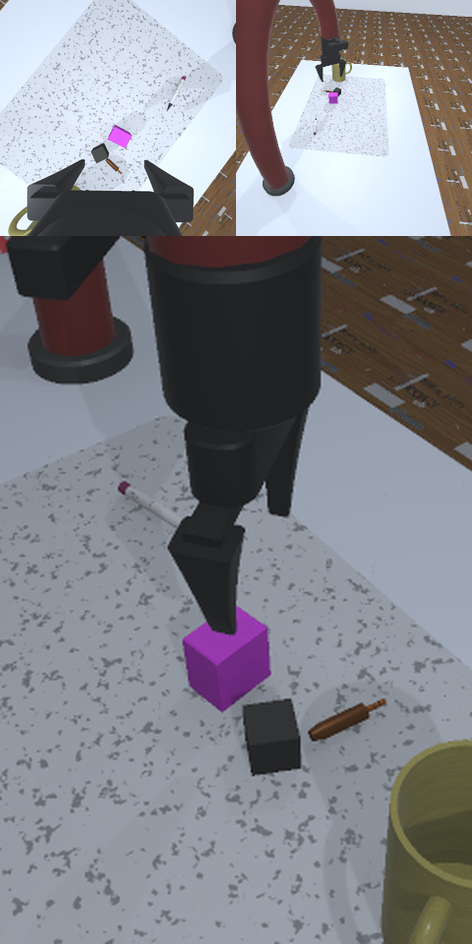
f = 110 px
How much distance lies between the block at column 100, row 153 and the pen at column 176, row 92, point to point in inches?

about 8.7 inches

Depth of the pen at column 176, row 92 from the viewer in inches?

about 10.0 inches

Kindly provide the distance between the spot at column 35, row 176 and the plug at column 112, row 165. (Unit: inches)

about 7.1 inches

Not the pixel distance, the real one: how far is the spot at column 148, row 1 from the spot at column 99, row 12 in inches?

about 4.7 inches

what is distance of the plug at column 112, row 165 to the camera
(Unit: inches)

about 10.0 inches

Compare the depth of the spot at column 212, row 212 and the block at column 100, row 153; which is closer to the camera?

the block at column 100, row 153

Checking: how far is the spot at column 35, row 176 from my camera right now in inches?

about 10.4 inches

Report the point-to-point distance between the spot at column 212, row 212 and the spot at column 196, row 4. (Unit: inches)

about 66.2 inches

